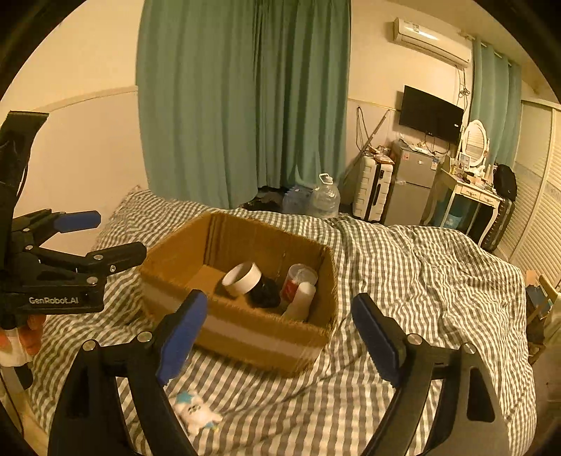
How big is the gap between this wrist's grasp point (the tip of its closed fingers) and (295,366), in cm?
21.0

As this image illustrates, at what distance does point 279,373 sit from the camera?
29.9 centimetres

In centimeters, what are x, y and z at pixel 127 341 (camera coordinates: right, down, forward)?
(-26.8, 18.4, 27.2)

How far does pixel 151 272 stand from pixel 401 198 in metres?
2.046

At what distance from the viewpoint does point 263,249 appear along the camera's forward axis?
1.519ft

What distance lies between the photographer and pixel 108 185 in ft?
2.009

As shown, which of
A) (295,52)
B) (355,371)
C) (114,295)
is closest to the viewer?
(355,371)

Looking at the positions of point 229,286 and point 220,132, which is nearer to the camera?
point 229,286

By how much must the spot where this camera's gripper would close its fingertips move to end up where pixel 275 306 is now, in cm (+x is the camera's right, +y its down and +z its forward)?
(-1.1, 11.0, 30.3)

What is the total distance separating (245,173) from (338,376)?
196.1cm

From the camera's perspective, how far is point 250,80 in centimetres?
167.2

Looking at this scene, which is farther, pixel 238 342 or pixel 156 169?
pixel 156 169

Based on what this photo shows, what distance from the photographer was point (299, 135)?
2050 mm

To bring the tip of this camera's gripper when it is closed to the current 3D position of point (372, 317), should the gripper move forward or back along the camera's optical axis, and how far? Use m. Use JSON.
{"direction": "back", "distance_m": 0.033}

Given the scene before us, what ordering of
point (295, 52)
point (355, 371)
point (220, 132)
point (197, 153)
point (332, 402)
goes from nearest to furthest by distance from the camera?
point (332, 402), point (355, 371), point (197, 153), point (220, 132), point (295, 52)

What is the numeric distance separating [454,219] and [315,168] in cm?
163.3

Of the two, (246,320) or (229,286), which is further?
(229,286)

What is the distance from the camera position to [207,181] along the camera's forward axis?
4.791 ft

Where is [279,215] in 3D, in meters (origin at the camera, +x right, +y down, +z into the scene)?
(-0.003, -0.070, 0.737)

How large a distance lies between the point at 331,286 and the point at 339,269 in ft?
0.666

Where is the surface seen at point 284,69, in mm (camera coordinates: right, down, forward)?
(35, -1703, 1740)

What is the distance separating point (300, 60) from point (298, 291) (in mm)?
2276

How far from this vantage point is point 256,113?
2.021 meters

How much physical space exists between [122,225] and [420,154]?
2114 millimetres

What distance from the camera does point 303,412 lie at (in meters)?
0.219

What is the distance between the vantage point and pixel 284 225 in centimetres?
67.9

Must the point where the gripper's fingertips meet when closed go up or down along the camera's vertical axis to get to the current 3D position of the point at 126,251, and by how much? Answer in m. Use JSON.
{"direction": "up", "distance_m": 0.025}
